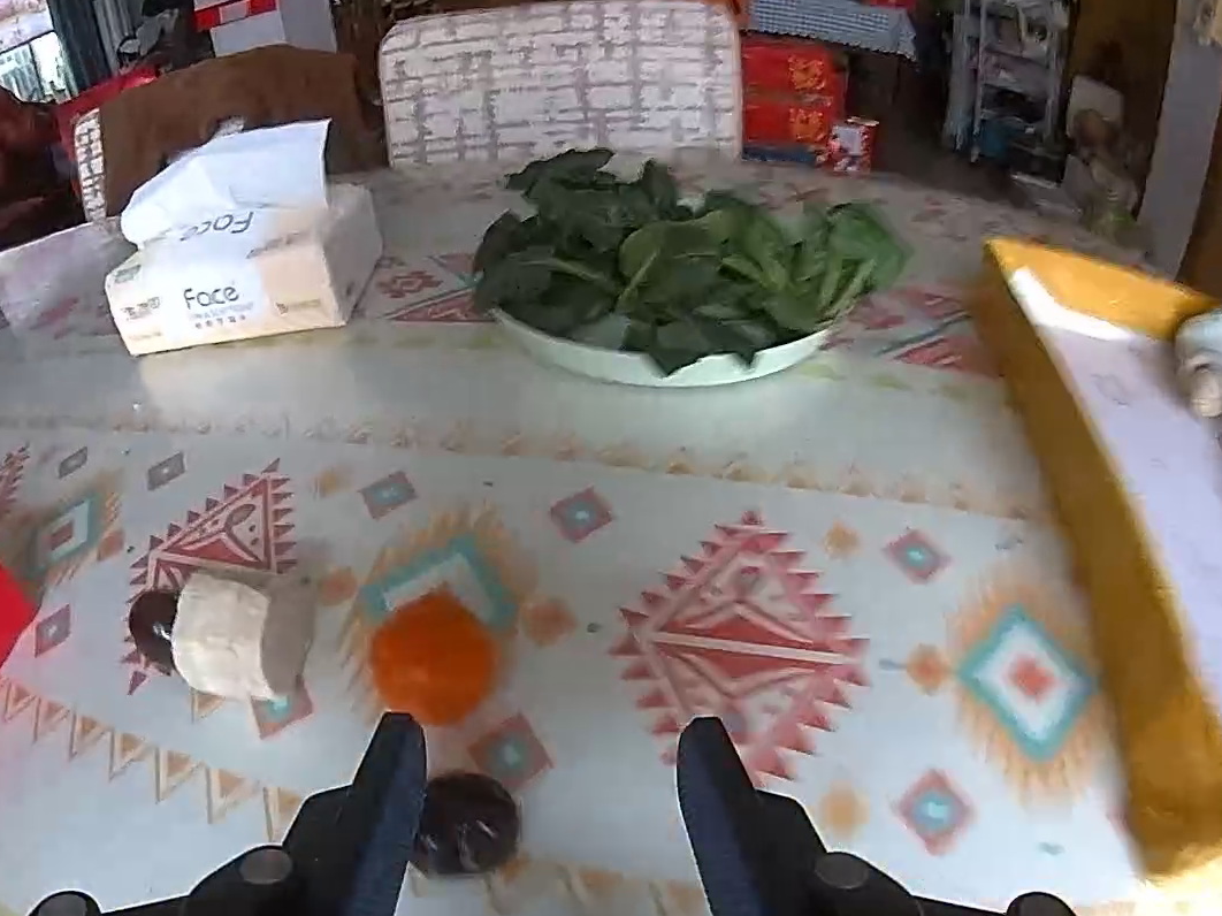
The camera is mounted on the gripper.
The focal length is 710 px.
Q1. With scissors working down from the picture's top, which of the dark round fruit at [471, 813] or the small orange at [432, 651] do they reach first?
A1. the small orange

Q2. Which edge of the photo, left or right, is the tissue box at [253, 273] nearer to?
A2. left

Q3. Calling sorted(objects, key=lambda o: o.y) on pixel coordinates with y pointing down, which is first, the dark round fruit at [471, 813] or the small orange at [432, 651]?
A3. the small orange

